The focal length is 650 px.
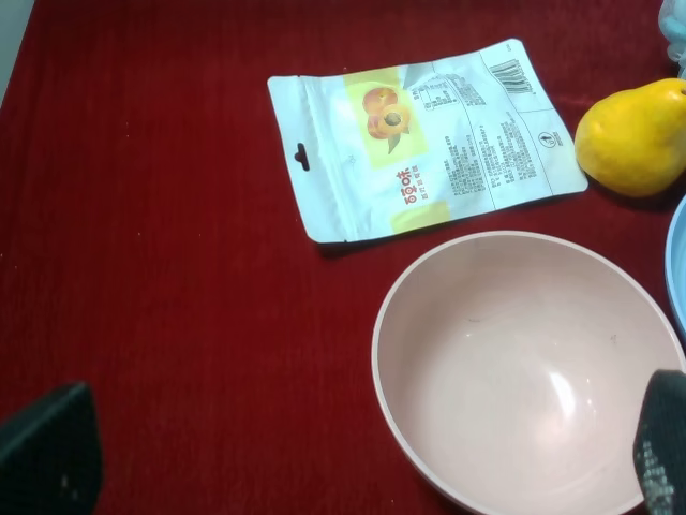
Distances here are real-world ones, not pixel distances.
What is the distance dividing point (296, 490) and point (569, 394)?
158 millimetres

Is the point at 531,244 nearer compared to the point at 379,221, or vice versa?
the point at 531,244

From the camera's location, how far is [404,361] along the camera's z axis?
0.34 metres

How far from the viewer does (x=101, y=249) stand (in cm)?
42.1

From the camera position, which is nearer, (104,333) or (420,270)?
(420,270)

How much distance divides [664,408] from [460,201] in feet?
1.12

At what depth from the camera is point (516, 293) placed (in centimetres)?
36.9

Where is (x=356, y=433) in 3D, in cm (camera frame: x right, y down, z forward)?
(0.4, 9.6, 36.1)

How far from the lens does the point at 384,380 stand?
1.026 feet

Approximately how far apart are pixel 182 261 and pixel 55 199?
0.338 ft

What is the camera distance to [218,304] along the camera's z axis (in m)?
0.40

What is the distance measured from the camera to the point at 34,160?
1.504ft

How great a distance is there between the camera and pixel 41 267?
41.4 cm

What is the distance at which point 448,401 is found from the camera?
36.2 cm

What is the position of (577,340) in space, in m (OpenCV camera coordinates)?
(0.127, 0.044, 0.364)

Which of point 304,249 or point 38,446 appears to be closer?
point 38,446

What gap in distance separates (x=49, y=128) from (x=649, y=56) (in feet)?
1.51
